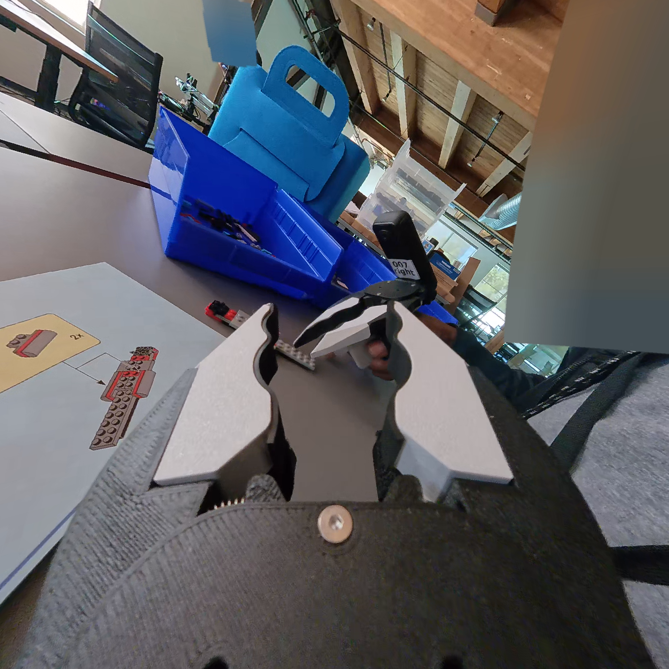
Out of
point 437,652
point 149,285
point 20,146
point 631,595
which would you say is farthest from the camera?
point 20,146

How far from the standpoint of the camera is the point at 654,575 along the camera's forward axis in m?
0.156

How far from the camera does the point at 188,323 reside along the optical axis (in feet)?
0.779

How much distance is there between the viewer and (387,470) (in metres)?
0.242

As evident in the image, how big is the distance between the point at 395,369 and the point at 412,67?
6538mm

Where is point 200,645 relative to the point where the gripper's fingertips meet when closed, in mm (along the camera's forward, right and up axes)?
(-114, -18, -58)

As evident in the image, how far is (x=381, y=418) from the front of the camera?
1.033 ft

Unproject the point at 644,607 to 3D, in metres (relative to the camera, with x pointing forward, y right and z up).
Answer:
(0.157, 0.173, -0.153)

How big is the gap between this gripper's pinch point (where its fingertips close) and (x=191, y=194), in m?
0.487

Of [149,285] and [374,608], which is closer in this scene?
[374,608]

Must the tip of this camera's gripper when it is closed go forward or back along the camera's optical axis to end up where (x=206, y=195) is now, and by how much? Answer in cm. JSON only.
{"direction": "forward", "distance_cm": 35.7}

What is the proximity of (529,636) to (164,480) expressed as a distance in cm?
6.8

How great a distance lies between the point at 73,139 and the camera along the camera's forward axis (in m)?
0.392

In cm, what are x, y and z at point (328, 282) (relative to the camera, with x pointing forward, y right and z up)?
(41.2, -0.9, 7.6)

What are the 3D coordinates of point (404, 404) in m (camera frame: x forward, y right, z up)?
(0.078, 0.019, -0.020)

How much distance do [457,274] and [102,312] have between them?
1.732 m

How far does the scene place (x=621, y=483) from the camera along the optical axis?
7.71 inches

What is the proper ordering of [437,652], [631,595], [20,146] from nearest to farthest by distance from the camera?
1. [437,652]
2. [631,595]
3. [20,146]

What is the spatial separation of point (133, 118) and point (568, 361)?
2.801 m

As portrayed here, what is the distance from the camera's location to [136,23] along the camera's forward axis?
298.4 cm

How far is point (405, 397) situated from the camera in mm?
81

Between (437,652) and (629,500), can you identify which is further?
(629,500)

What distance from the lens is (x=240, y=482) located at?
0.066 meters

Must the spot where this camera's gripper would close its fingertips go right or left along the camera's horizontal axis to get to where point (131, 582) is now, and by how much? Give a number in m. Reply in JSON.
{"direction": "left", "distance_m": 0.032}

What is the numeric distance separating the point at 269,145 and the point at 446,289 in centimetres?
132.9

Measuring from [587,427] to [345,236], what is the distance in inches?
23.50

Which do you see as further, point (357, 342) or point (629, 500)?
point (357, 342)
